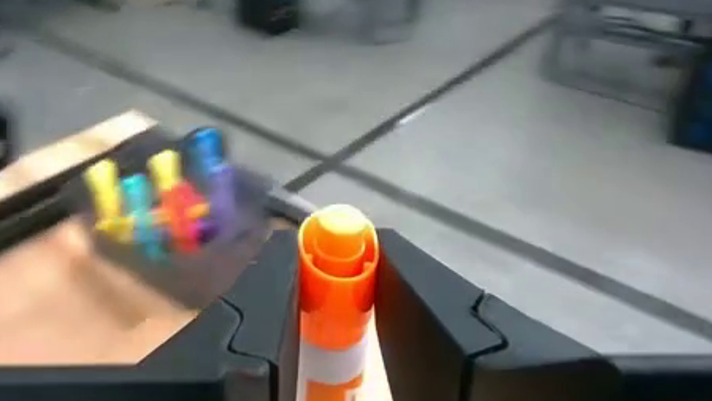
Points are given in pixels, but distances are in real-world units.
- Euclidean distance the spot at 527,51 to the spot at 206,67: 1.99 meters
- lens-to-spot at 701,110 distance: 2.27 meters
- camera distance the spot at 206,67 minus the spot at 468,273: 1.33 meters
- the spot at 375,92 distance from lens: 2.81 meters
- camera-to-spot at 454,235 distance: 1.90 meters
- line length the spot at 375,92 to the spot at 701,110: 1.44 meters
- the spot at 527,51 depth: 3.28 meters
- real distance the spot at 191,80 to the spot at 454,235: 1.87 meters
